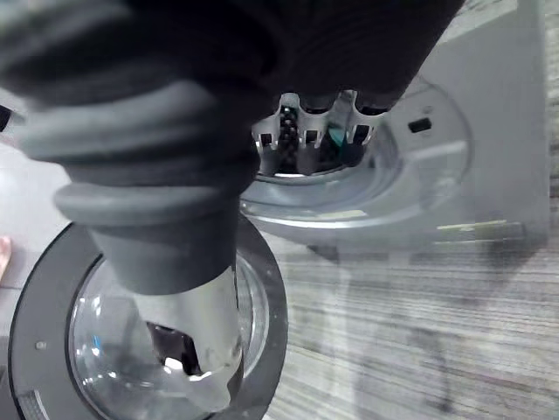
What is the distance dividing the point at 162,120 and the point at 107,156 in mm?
12

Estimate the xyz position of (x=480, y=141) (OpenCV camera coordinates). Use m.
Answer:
(0.190, -0.072, 0.244)

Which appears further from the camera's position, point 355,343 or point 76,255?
point 355,343

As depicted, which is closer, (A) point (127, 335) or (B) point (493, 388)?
(A) point (127, 335)

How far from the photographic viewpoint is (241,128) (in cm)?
5.0

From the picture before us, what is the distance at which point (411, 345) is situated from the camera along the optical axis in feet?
1.89

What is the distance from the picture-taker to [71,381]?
0.29 m

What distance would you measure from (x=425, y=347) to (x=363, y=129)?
59.5 centimetres

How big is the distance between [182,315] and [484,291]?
0.63 meters

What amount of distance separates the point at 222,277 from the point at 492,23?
0.21 m

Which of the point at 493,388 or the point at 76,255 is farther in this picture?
the point at 493,388

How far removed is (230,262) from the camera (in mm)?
67

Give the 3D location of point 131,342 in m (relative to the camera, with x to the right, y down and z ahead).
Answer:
(-0.189, 0.162, 0.348)

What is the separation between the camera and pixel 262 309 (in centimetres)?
48.6

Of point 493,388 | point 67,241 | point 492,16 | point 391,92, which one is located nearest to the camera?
point 391,92

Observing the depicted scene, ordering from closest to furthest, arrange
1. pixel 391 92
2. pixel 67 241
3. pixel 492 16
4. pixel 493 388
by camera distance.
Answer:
pixel 391 92 < pixel 492 16 < pixel 67 241 < pixel 493 388

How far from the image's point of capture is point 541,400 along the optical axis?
42.0 centimetres

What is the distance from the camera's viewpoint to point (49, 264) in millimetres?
309

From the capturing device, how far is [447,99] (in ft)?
0.69

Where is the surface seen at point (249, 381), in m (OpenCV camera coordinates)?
(-0.042, 0.271, 0.441)

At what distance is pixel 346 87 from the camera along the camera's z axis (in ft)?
0.22

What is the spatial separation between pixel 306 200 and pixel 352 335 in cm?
40.3

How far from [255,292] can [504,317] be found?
45.9 cm
